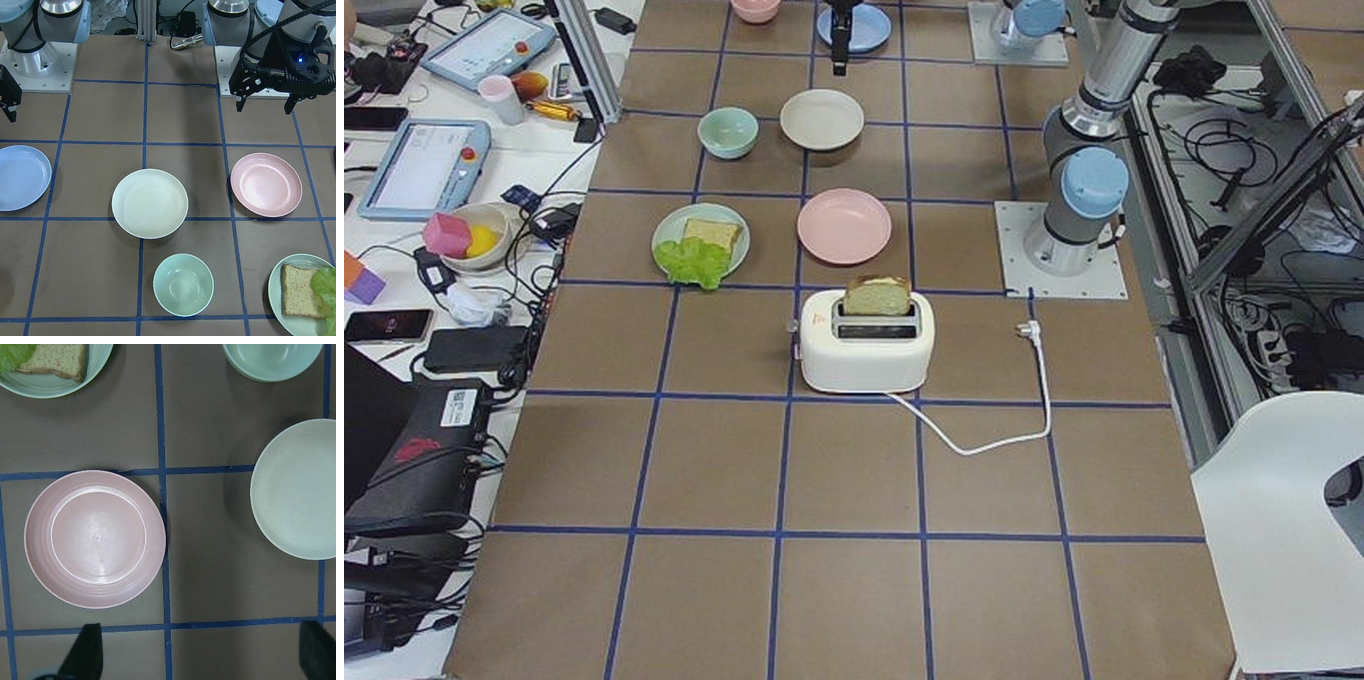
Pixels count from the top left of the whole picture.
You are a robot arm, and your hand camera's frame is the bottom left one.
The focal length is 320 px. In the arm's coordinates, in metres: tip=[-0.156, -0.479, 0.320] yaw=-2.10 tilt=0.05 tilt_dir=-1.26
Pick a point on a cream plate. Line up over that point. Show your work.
Cream plate: at (318, 488)
Where the gripper would land: (175, 534)
Offset right in the image ~ 0.215 m
Offset up in the image ~ 0.066 m
Image right, in the arm's axes = (cos(yaw), sin(yaw)) = (cos(-2.10), sin(-2.10)) = (-0.505, -0.863)
Image up, in the arm's axes = (-sin(yaw), cos(yaw)) = (0.863, -0.505)
Move = offset right * image right + offset up * image up = 0.215 * (-0.505, -0.863) + 0.066 * (0.863, -0.505) = (-0.052, -0.219) m
Target = tip + move = (-0.156, -0.479) + (-0.052, -0.219) = (-0.208, -0.698) m
Length of the move = sqrt((-0.052)**2 + (-0.219)**2) = 0.225 m
Lined up to begin with (within 0.02 m)? 0.225 >= 0.02, so no
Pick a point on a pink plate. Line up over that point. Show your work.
Pink plate: at (94, 538)
Where the gripper would land: (175, 534)
Offset right in the image ~ -0.122 m
Offset up in the image ~ -0.001 m
Image right, in the arm's axes = (cos(yaw), sin(yaw)) = (cos(-2.10), sin(-2.10)) = (-0.505, -0.863)
Image up, in the arm's axes = (-sin(yaw), cos(yaw)) = (0.863, -0.505)
Move = offset right * image right + offset up * image up = -0.122 * (-0.505, -0.863) + (-0.001) * (0.863, -0.505) = (0.061, 0.106) m
Target = tip + move = (-0.156, -0.479) + (0.061, 0.106) = (-0.095, -0.373) m
Length of the move = sqrt(0.061**2 + 0.106**2) = 0.122 m
Lined up to begin with (within 0.02 m)? 0.122 >= 0.02, so no
